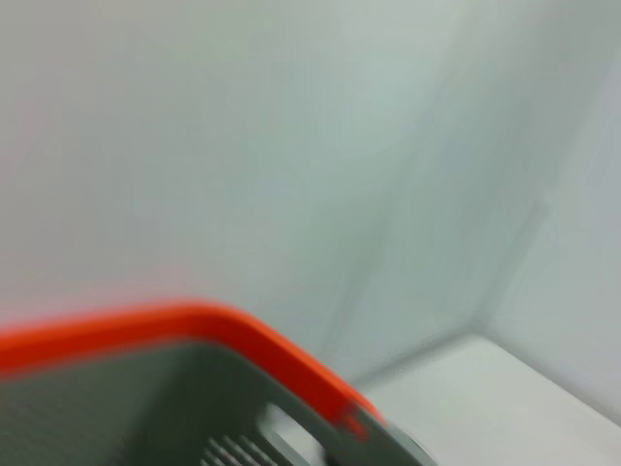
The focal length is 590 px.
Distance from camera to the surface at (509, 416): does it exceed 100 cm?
No
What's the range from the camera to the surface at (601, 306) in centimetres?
Roughly 77.3 cm
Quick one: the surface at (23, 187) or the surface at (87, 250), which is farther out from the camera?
The surface at (87, 250)
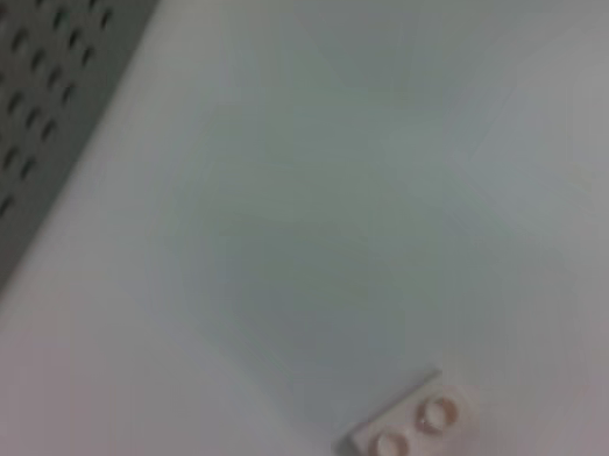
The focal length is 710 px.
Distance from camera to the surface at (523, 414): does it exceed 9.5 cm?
Yes
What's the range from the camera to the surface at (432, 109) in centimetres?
Roughly 21.3 cm
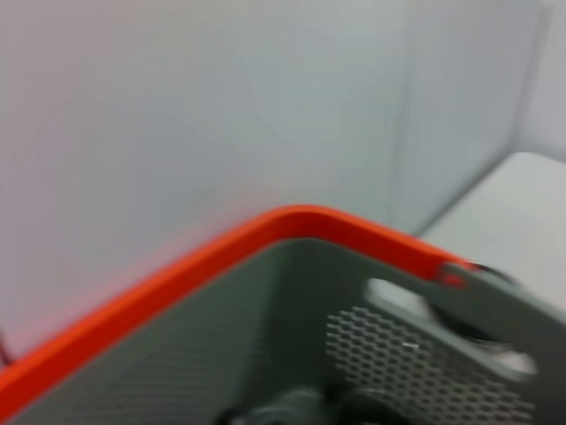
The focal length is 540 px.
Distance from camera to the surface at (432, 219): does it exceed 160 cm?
No
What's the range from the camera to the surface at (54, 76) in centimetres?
Roughly 24.5 cm
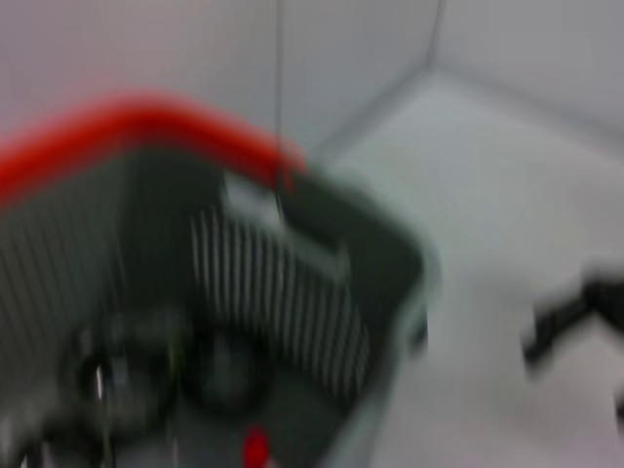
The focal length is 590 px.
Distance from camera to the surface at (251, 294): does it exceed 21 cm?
Yes
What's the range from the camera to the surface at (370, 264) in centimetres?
Roughly 38.0 cm
